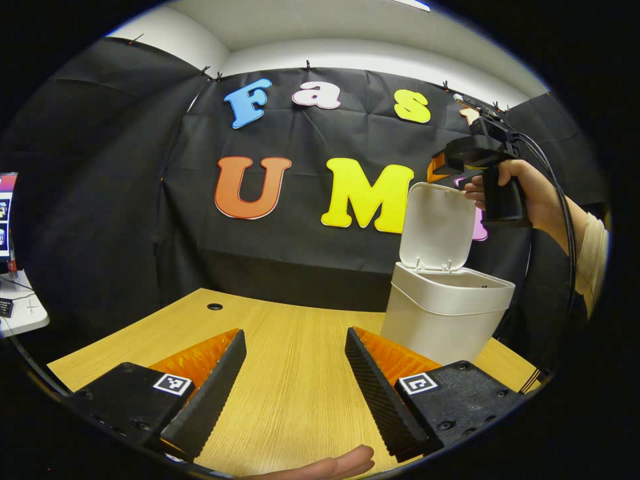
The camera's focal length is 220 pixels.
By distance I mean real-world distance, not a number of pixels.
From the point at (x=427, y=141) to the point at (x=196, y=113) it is 98.2 cm.
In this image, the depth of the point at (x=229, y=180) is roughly 69.5 cm.
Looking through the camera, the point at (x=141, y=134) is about 47.7 cm away.
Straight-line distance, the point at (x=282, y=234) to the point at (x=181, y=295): 51.4 cm.
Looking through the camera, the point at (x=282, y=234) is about 70.5 cm away.
